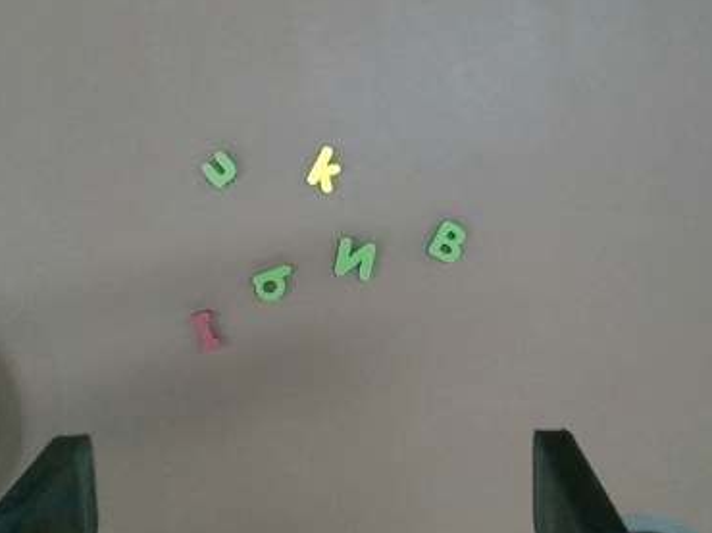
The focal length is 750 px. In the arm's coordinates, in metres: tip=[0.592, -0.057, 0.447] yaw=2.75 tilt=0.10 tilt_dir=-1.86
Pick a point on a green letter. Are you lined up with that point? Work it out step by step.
Green letter: at (349, 256)
Where the gripper would land: (351, 236)
Gap right in the image: about -0.002 m
Gap up in the image: about -0.017 m
Image right, in the arm's axes = (cos(yaw), sin(yaw)) = (cos(2.75), sin(2.75)) = (-0.924, 0.382)
Image up, in the arm's axes = (-sin(yaw), cos(yaw)) = (-0.382, -0.924)
Move = gap right * image right + gap up * image up = -0.002 * (-0.924, 0.382) + (-0.017) * (-0.382, -0.924) = (0.008, 0.015) m
New position = tip + move = (0.592, -0.057) + (0.008, 0.015) = (0.600, -0.042) m
Length of the move = sqrt(0.008^2 + 0.015^2) = 0.017 m
Lined up (within 0.02 m)? 0.017 < 0.02, so yes
